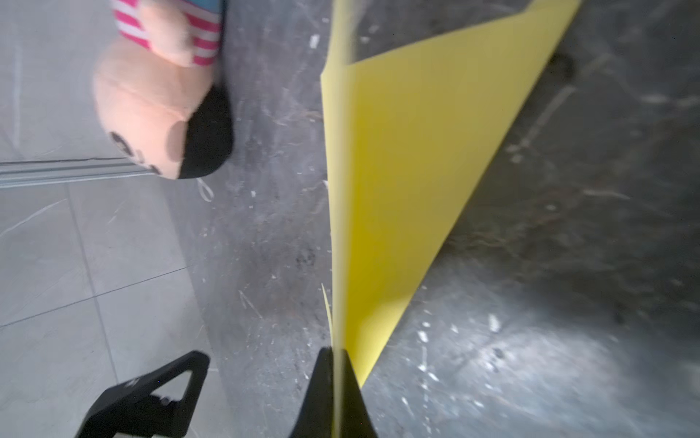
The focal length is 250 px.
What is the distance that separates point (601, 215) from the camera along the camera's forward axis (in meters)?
0.071

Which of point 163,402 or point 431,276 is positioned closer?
point 431,276

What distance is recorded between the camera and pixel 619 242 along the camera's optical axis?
0.229 feet

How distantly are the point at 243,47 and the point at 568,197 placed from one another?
22.3 centimetres

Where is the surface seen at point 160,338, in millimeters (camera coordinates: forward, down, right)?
(595, 269, -422)

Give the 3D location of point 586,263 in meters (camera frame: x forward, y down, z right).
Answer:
(0.076, 0.013, 0.078)

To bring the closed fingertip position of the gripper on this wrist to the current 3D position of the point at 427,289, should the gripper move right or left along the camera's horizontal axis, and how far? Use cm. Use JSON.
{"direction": "right", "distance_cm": 4.6}

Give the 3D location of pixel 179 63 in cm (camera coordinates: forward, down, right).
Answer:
(18.6, -11.1, -11.8)

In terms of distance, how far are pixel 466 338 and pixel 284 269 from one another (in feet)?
0.505

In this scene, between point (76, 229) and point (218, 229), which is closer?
point (218, 229)

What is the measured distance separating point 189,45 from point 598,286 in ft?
0.837

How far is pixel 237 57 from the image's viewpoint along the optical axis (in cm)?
20.5

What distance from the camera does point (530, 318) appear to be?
9.0 cm

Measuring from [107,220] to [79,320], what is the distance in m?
0.216

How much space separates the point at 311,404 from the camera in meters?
0.066

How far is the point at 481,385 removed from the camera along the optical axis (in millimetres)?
108

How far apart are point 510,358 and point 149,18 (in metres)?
0.257

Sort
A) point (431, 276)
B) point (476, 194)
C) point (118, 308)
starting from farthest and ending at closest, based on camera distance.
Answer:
point (118, 308) → point (431, 276) → point (476, 194)

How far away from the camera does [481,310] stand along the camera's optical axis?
10.2 centimetres

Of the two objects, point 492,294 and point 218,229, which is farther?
point 218,229

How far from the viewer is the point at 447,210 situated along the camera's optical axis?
103 mm

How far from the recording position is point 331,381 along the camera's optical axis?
0.074 meters

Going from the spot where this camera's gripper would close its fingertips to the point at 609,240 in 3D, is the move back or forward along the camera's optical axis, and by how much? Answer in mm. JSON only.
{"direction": "back", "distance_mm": 23}

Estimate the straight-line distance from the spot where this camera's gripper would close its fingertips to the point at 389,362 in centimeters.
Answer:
7.0

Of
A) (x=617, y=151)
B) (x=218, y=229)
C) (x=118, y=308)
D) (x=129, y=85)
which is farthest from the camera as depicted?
(x=118, y=308)

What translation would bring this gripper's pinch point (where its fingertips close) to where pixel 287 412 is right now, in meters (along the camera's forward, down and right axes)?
(0.199, 0.165, -0.056)
